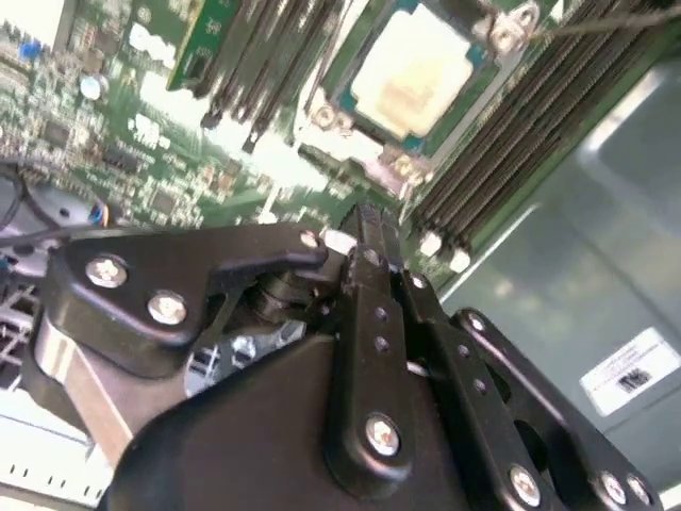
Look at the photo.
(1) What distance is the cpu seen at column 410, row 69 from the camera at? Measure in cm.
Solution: About 18.3 centimetres
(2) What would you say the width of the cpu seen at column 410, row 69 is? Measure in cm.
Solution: About 4.3 centimetres
